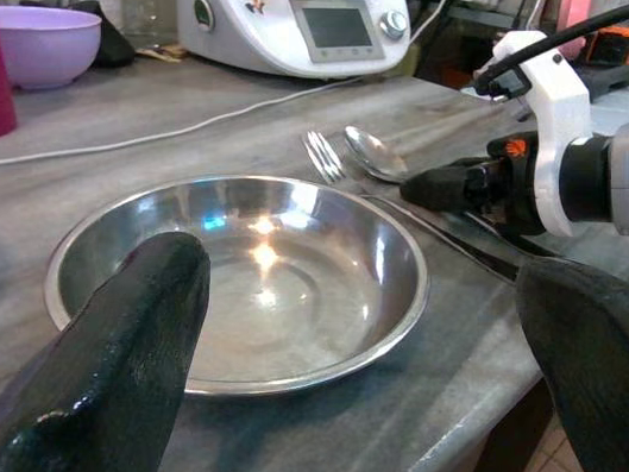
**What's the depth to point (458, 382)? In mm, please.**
It's 211 mm away.

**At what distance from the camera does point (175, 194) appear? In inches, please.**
The depth is 10.5 in.

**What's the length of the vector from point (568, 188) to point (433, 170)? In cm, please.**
I get 9.1 cm.

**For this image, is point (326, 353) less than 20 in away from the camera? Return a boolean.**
true

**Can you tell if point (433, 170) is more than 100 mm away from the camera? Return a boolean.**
true

